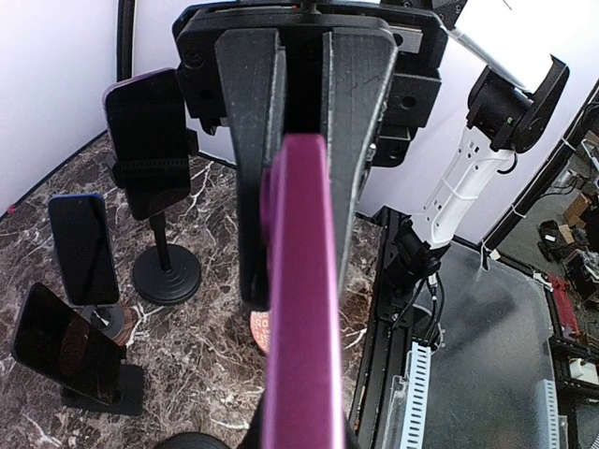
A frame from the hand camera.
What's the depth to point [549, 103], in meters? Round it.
0.26 meters
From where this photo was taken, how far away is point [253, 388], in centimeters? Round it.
40 centimeters
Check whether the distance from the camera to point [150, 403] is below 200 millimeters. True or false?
false
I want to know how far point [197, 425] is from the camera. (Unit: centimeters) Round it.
7 centimeters
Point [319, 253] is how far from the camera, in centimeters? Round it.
5 centimeters
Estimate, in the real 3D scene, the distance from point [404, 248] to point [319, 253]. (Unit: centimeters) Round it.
49 centimeters
